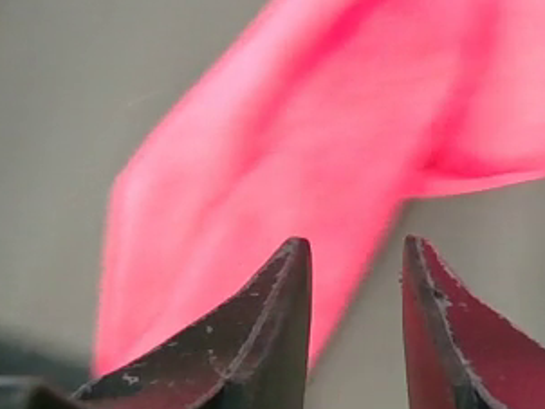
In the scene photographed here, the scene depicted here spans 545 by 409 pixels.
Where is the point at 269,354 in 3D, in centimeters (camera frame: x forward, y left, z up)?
(8.9, 0.0, -1.8)

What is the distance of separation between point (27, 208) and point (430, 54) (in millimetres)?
247

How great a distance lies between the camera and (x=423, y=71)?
0.318m

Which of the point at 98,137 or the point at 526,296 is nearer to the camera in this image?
the point at 526,296

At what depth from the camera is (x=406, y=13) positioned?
0.323 m

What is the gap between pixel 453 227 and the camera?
30.9 cm

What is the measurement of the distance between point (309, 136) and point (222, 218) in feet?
0.186

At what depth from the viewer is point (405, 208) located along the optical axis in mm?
320

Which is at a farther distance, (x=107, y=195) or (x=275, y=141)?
(x=107, y=195)

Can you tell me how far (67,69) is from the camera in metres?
0.420

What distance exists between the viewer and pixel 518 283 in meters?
0.294

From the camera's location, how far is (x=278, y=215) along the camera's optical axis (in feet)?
1.086

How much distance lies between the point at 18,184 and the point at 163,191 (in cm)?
11.7

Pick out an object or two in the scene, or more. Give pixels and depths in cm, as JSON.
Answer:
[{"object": "towel", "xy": [374, 78], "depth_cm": 32.8}]

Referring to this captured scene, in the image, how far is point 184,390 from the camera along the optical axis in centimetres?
7.6

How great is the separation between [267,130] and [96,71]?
0.120 metres

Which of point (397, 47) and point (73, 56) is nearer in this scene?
point (397, 47)

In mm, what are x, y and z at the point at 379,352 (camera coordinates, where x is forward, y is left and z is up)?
(321, -49, -67)
